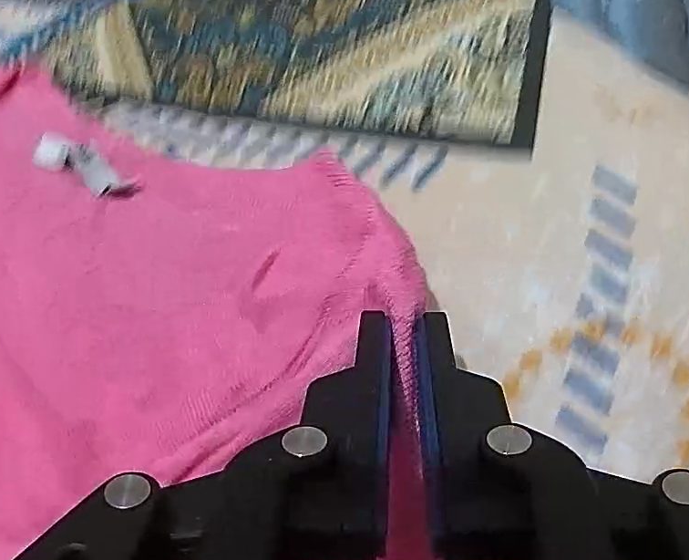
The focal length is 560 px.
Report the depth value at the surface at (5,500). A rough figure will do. Estimated at 14 cm.
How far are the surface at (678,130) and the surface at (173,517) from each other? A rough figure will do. Just about 17 cm.
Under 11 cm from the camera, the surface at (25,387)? No.
